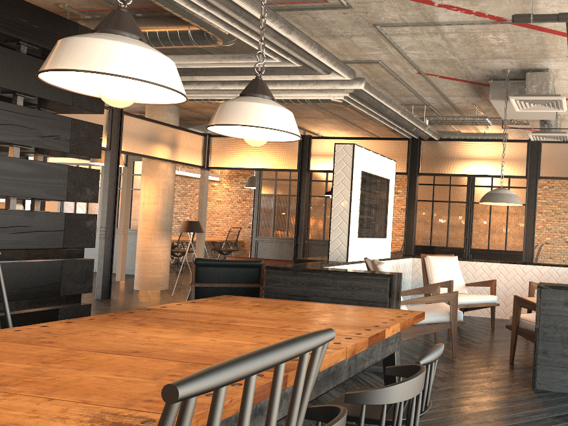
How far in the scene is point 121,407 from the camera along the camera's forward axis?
131cm

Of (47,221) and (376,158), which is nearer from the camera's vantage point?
(47,221)

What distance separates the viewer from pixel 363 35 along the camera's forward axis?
213 inches

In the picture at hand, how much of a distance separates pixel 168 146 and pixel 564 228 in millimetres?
8489

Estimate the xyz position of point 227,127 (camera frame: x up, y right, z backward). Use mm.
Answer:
(360, -218, -2492)

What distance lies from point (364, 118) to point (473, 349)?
3.79m

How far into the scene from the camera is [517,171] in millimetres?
7832

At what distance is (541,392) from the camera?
3.73m

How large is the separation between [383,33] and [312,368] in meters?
4.88

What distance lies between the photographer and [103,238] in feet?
29.4

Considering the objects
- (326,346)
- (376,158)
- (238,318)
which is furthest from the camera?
(376,158)

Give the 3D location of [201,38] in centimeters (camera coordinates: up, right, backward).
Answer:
(153, -67, -529)

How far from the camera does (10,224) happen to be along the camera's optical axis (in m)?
4.85

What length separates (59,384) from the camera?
152 cm

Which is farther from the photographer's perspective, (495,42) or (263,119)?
(495,42)

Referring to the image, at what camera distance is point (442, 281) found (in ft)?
20.6

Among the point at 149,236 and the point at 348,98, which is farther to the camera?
the point at 149,236

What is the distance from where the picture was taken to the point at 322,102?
7.06m

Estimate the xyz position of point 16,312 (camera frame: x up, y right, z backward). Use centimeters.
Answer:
(-76, -190, -498)

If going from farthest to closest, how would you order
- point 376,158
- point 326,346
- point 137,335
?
point 376,158 > point 137,335 > point 326,346

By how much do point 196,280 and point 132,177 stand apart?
22.9 feet

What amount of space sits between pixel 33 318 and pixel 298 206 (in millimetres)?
5241

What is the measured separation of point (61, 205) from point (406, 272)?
28.7 ft
